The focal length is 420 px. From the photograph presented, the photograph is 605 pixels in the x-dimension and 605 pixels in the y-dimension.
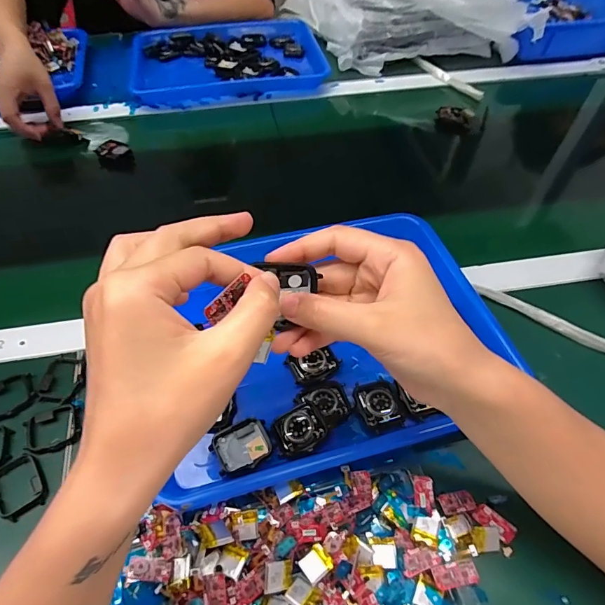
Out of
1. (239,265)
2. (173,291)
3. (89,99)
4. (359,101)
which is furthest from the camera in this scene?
(359,101)

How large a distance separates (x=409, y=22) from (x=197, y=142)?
22.31 inches

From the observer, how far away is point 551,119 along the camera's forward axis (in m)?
0.981

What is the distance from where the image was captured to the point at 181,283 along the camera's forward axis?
17.9 cm

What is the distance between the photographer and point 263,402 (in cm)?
36.0

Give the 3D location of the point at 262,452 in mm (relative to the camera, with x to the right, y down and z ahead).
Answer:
(-32, 119, 327)

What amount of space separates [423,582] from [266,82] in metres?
0.707

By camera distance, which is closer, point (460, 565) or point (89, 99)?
point (460, 565)

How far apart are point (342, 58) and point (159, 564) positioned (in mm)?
761

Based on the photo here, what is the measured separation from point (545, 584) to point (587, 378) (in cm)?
19.1

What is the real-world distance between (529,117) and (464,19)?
0.421 m

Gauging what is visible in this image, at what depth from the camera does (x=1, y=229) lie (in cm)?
144.3

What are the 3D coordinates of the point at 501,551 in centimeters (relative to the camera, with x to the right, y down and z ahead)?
(14.9, 18.8, 31.6)

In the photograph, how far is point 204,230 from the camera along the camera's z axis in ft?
0.706

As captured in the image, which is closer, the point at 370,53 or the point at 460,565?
the point at 460,565

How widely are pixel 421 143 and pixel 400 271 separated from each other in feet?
6.050

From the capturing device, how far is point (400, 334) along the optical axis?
0.219 metres

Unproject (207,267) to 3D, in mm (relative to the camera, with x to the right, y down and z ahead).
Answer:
(-44, -15, 191)

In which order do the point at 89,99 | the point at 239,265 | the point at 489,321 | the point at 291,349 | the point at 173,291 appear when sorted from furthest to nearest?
1. the point at 89,99
2. the point at 489,321
3. the point at 291,349
4. the point at 239,265
5. the point at 173,291

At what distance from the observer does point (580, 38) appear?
73.1 centimetres

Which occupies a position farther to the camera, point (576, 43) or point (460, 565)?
point (576, 43)

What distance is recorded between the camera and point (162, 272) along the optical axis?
171 millimetres

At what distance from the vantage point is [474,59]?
30.39 inches
